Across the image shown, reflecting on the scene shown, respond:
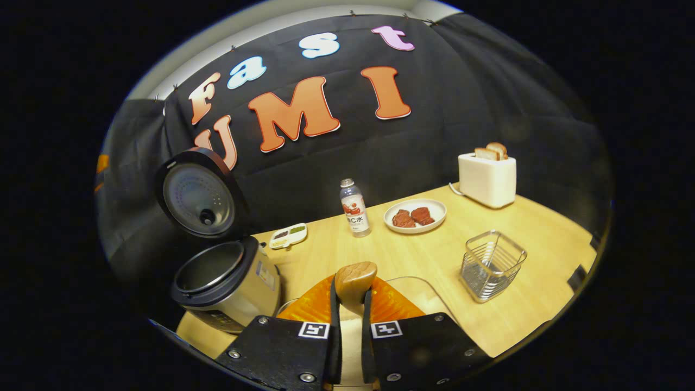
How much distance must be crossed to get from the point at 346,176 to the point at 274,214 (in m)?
0.382

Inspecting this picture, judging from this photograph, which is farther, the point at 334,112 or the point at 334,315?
the point at 334,112

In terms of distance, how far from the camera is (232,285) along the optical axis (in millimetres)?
185

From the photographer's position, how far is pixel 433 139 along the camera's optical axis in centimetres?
65.6

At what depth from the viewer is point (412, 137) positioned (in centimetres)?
65.5

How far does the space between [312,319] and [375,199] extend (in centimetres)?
68.4

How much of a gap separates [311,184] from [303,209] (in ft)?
0.439

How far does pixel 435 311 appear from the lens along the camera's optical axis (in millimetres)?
202

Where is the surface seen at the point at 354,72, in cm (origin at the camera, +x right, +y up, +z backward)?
(2.1, 60.6, -55.0)

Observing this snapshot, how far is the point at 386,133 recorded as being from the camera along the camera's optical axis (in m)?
0.649

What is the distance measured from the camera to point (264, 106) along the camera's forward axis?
571 millimetres

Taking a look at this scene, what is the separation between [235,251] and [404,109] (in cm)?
79.3

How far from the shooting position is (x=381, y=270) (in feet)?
1.168

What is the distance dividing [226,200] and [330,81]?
2.081ft

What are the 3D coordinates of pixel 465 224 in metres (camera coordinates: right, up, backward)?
(0.322, -0.079, -0.403)

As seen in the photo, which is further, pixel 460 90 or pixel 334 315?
pixel 460 90

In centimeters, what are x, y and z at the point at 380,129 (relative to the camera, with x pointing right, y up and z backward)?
(12.7, 31.7, -64.3)

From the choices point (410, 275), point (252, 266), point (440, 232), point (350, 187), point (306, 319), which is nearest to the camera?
point (306, 319)

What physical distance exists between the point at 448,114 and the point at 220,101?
1.099 metres

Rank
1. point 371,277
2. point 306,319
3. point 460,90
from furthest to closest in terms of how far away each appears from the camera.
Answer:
point 460,90 > point 371,277 > point 306,319

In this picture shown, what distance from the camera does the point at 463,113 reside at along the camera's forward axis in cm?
60.4

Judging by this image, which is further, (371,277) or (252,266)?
(252,266)

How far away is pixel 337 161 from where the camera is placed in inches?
26.71
